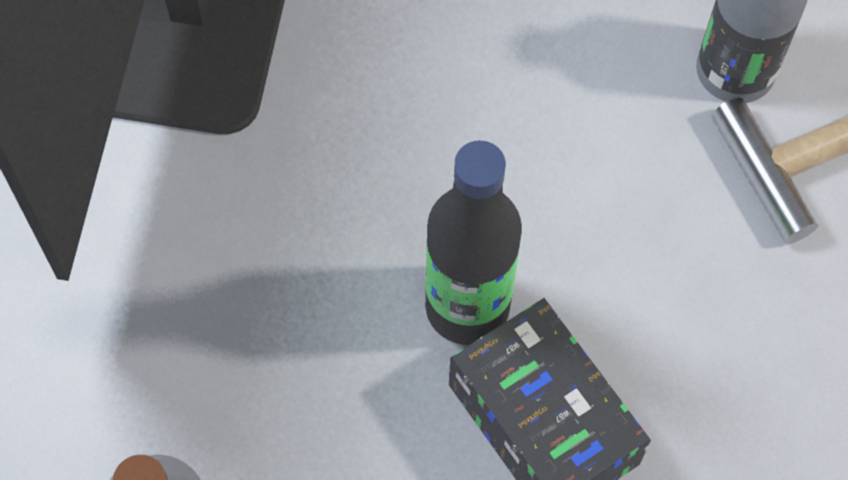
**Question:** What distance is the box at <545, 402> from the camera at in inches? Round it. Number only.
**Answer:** 44

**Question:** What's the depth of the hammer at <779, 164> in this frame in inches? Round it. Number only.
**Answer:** 48

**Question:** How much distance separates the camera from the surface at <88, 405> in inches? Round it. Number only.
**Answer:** 46

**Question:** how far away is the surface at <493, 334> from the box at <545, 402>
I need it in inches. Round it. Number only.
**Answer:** 2

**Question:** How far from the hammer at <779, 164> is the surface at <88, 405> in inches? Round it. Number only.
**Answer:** 20

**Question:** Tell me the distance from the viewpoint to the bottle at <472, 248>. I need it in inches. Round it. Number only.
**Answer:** 41

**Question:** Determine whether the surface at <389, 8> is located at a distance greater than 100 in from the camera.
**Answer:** nope

